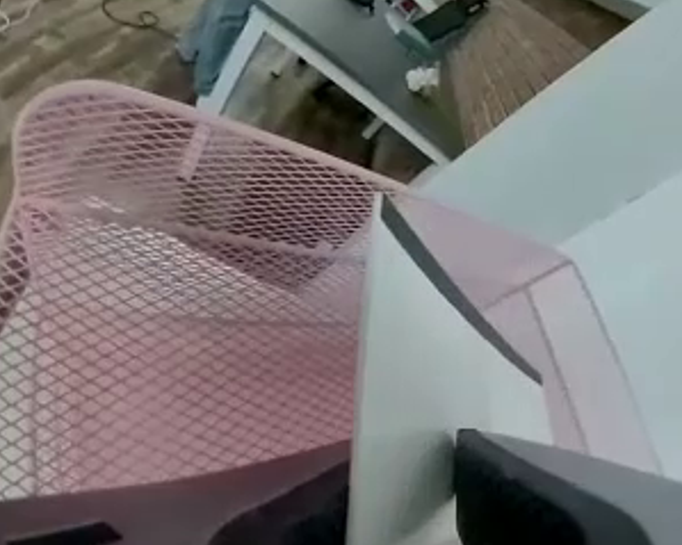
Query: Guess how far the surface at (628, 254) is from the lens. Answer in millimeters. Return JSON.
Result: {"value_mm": 316}
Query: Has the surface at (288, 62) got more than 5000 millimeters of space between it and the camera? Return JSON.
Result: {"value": false}
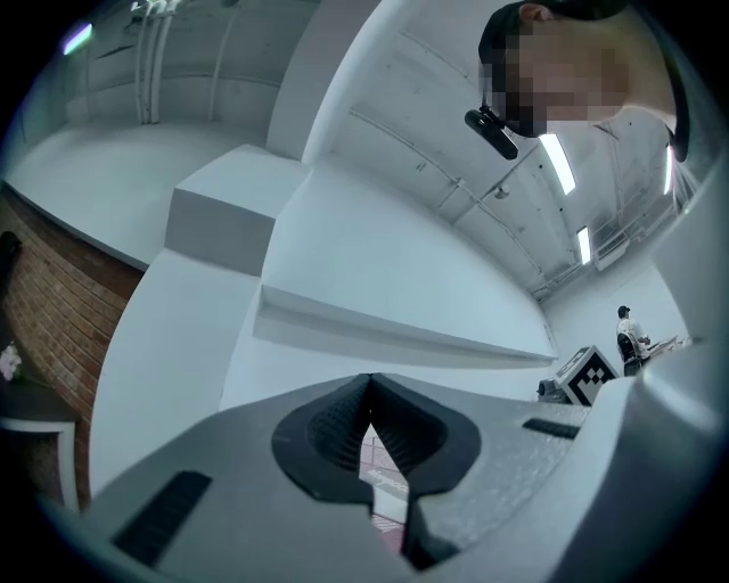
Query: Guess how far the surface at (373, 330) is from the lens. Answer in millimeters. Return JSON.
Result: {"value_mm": 847}
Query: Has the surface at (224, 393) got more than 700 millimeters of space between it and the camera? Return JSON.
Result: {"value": false}
